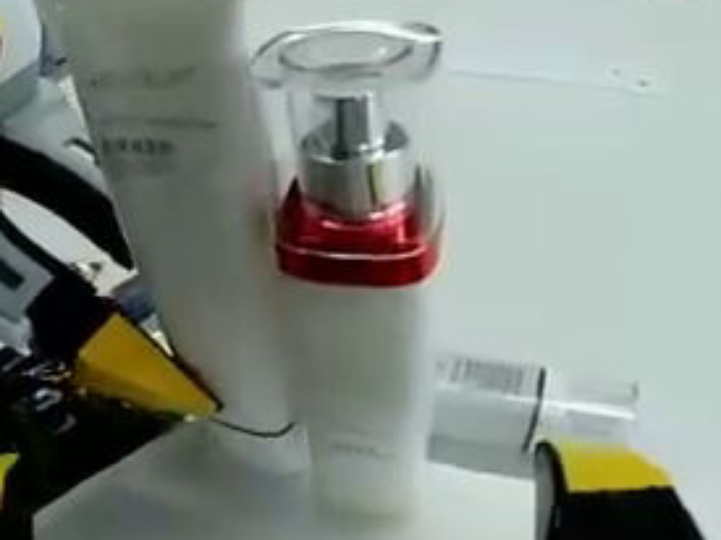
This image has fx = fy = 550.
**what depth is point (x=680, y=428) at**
20.9 centimetres from the camera.

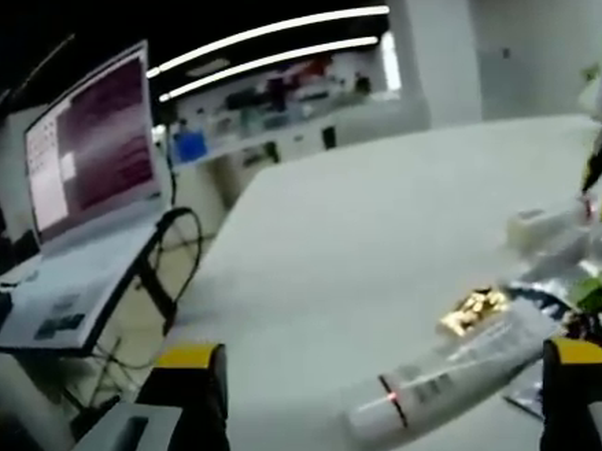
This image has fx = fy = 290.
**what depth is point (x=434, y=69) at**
221.9 centimetres from the camera.

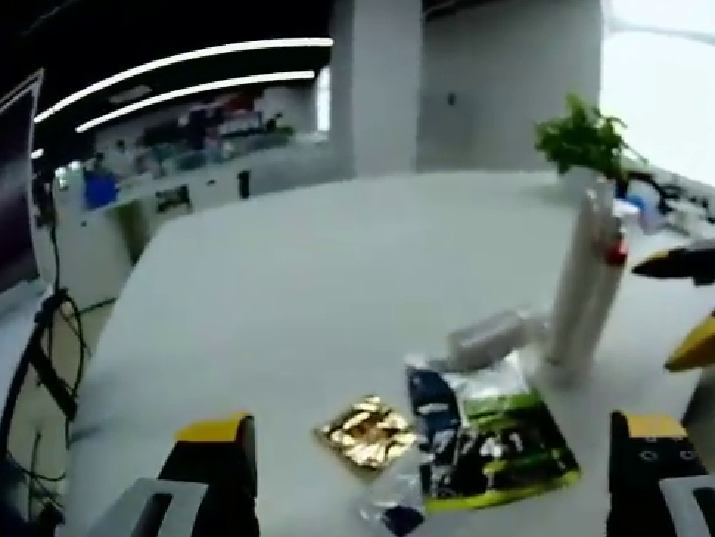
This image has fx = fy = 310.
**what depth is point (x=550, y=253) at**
49.2 centimetres from the camera.

